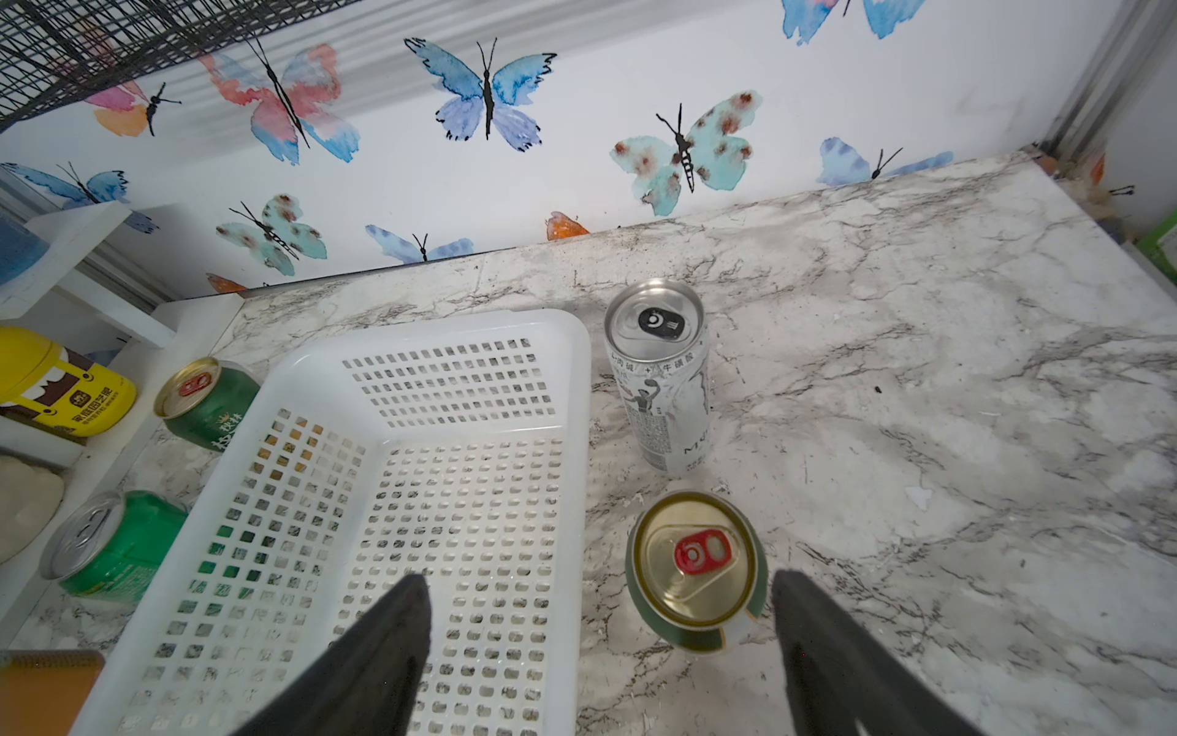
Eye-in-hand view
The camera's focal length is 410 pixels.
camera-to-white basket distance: 375 millimeters
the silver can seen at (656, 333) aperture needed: 48 millimeters
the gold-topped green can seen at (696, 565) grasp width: 60 millimeters
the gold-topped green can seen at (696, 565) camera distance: 180 millimeters
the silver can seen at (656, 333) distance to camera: 214 millimeters
